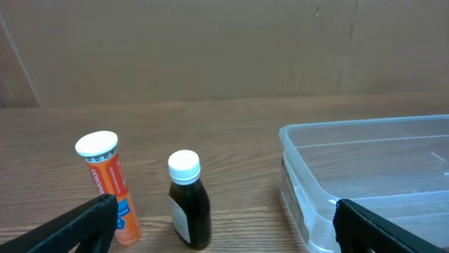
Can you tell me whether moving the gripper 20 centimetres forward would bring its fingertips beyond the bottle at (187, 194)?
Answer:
Yes.
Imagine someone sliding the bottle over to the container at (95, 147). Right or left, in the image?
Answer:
Left.
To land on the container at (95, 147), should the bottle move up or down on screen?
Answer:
Up.
